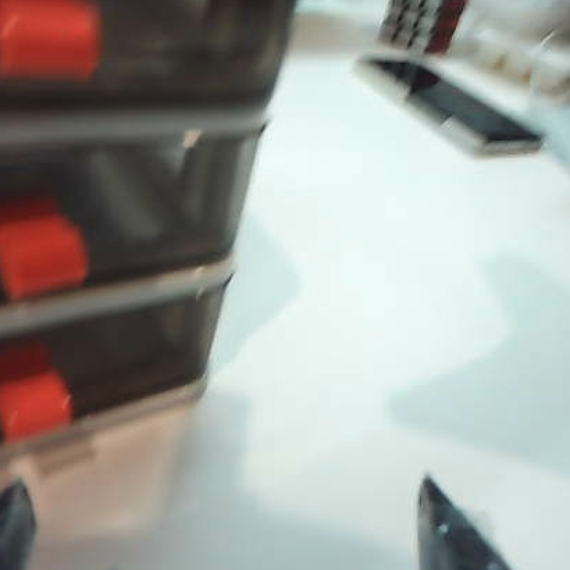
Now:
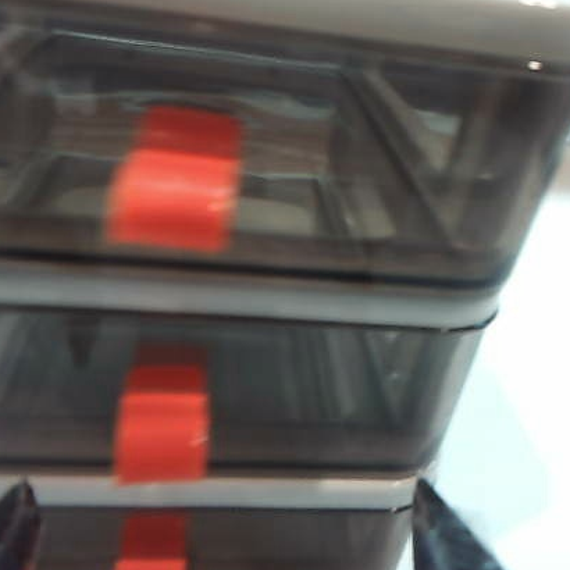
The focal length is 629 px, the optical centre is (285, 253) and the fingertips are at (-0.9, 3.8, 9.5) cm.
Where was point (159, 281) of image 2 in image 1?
[22, 116]
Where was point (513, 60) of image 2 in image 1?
out of view
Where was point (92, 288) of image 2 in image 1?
out of view
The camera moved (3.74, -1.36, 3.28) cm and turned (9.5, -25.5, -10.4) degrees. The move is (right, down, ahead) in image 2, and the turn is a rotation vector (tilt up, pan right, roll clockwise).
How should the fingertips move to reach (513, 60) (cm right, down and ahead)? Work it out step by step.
Match in image 1: out of view, so can't triangulate
Estimated depth ≈ 9.3 cm
Right of the camera = (x - centre x) * depth / focal length = (513 - 285) * 9.3 / 629 = 3.4 cm
Down from the camera = (y - centre y) * depth / focal length = (60 - 253) * 9.3 / 629 = -2.9 cm
From the fingertips = (right, down, depth) - fingertips = (3.4, -2.9, 9.3) - (-0.9, 3.8, 9.5) = (4.3, -6.7, -0.2) cm
Is that point where the fingertips would close? no
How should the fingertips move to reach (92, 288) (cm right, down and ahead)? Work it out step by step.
Match in image 1: out of view, so can't triangulate
Estimated depth ≈ 10.5 cm
Right of the camera = (x - centre x) * depth / focal length = (92 - 285) * 10.5 / 629 = -3.2 cm
Down from the camera = (y - centre y) * depth / focal length = (288 - 253) * 10.5 / 629 = 0.6 cm
From the fingertips = (right, down, depth) - fingertips = (-3.2, 0.6, 10.5) - (-0.9, 3.8, 9.5) = (-2.3, -3.2, 1.0) cm
Is that point where the fingertips would close? no
